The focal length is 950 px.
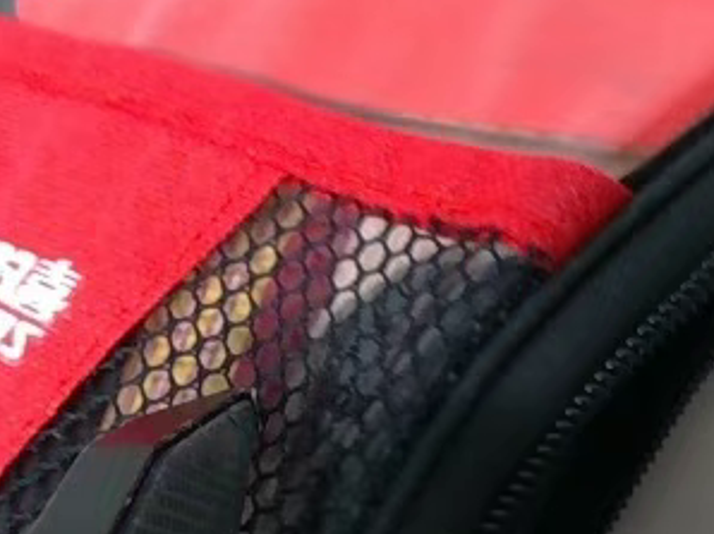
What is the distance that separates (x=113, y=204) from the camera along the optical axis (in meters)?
0.14

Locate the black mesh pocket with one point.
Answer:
[312, 362]

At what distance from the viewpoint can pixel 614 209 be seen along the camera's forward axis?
0.10 meters

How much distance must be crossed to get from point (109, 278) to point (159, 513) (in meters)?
0.07

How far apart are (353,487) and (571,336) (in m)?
0.03

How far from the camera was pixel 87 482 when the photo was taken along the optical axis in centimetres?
7.6

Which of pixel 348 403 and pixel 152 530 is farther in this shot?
pixel 348 403

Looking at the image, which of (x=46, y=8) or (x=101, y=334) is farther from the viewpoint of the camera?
(x=46, y=8)

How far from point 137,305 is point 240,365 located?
0.065ft

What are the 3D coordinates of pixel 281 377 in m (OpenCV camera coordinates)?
(-0.009, 0.013, 0.114)

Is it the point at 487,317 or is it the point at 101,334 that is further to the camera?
the point at 101,334

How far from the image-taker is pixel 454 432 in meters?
0.10

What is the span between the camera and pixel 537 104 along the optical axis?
118 millimetres

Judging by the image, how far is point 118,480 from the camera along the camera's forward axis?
7.6 cm

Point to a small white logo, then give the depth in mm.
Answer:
(3, 293), 144 mm

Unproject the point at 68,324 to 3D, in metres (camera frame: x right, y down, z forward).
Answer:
(-0.039, 0.008, 0.135)

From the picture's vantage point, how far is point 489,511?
91 mm

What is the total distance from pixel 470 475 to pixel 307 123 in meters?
0.06

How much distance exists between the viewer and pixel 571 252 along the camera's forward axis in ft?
0.33
